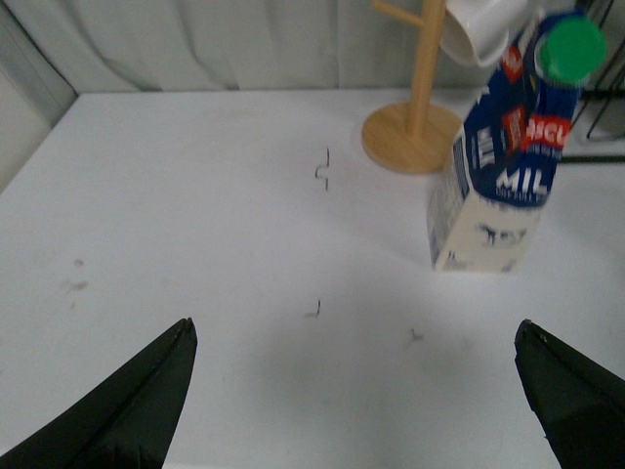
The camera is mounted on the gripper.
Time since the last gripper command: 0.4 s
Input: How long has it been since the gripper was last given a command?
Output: It has been 0.4 seconds since the last gripper command.
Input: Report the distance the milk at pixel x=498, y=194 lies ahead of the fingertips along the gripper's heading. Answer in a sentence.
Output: The forward offset of the milk at pixel x=498, y=194 from the gripper's fingertips along the gripper's axis is 0.157m.
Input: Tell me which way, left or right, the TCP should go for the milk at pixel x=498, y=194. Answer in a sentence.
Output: To center on the milk at pixel x=498, y=194, the arm must translate right.
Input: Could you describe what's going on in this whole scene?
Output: Two dark gripper fingers reach in over a mostly bare white surface with a few small dark marks on it. Toward the back right there is a carton, a wooden stand with a white mug hanging on it, and part of a dark wire rack. A pale curtain-like backdrop runs along the far edge.
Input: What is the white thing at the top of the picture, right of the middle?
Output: A white mug
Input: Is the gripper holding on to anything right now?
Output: No, the gripper's fingers are open with nothing between them.
